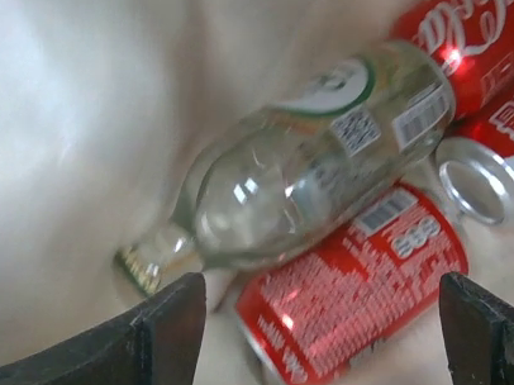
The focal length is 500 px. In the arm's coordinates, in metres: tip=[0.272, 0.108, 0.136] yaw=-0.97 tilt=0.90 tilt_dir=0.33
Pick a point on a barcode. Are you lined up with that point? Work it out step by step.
Barcode: pixel (381, 214)
Where the gripper would land if lowered straight down: (273, 260)
Error right in the image ≈ 0.054 m
Error up in the image ≈ 0.020 m
Image right, in the arm's axes = (cos(yaw), sin(yaw)) = (cos(-0.97), sin(-0.97)) = (0.565, -0.825)
Image up, in the arm's axes = (-sin(yaw), cos(yaw)) = (0.825, 0.565)
Move = error right × image right + error up × image up = 0.054 × (0.565, -0.825) + 0.020 × (0.825, 0.565) = (0.047, -0.033) m
New position = tip + move = (0.272, 0.108) + (0.047, -0.033) = (0.319, 0.075) m
Length of the move = √(0.047² + (-0.033)²) = 0.057 m
Lined up (within 0.02 m)? 0.057 ≥ 0.02, so no
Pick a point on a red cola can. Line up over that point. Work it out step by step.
Red cola can: pixel (315, 313)
Where the gripper would land if lowered straight down: (273, 260)
Error right in the image ≈ 0.018 m
Error up in the image ≈ -0.023 m
Image right, in the arm's axes = (cos(yaw), sin(yaw)) = (cos(-0.97), sin(-0.97)) = (0.565, -0.825)
Image up, in the arm's axes = (-sin(yaw), cos(yaw)) = (0.825, 0.565)
Move = error right × image right + error up × image up = 0.018 × (0.565, -0.825) + (-0.023) × (0.825, 0.565) = (-0.009, -0.028) m
New position = tip + move = (0.272, 0.108) + (-0.009, -0.028) = (0.263, 0.080) m
Length of the move = √((-0.009)² + (-0.028)²) = 0.029 m
Already lined up (within 0.02 m)? 0.029 ≥ 0.02, so no
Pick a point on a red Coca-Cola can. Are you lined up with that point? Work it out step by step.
Red Coca-Cola can: pixel (499, 13)
Where the gripper would land if lowered straight down: (273, 260)
Error right in the image ≈ 0.119 m
Error up in the image ≈ 0.122 m
Image right, in the arm's axes = (cos(yaw), sin(yaw)) = (cos(-0.97), sin(-0.97)) = (0.565, -0.825)
Image up, in the arm's axes = (-sin(yaw), cos(yaw)) = (0.825, 0.565)
Move = error right × image right + error up × image up = 0.119 × (0.565, -0.825) + 0.122 × (0.825, 0.565) = (0.168, -0.029) m
New position = tip + move = (0.272, 0.108) + (0.168, -0.029) = (0.440, 0.079) m
Length of the move = √(0.168² + (-0.029)²) = 0.170 m
Lined up (within 0.02 m)? 0.170 ≥ 0.02, so no
